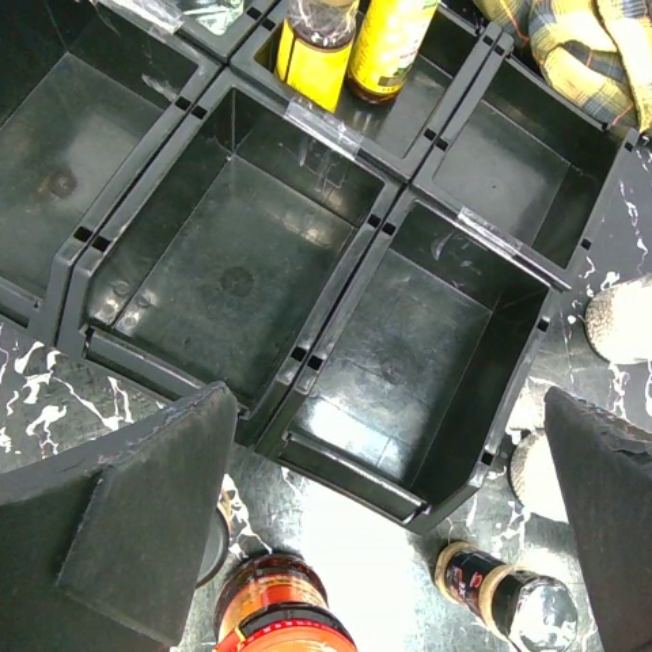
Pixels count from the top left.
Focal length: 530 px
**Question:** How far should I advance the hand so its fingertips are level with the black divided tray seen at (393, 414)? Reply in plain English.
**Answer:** 11.2 cm in the pointing direction.

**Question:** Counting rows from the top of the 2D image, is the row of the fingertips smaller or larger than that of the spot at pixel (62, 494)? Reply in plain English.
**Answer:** The row number is smaller for the fingertips.

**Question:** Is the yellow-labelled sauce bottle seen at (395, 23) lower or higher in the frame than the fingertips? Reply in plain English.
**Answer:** In the frame, the yellow-labelled sauce bottle seen at (395, 23) appears higher than the fingertips.

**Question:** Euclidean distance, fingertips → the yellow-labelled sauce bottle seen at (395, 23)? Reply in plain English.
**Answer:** Around 27.5 cm, I'd say.

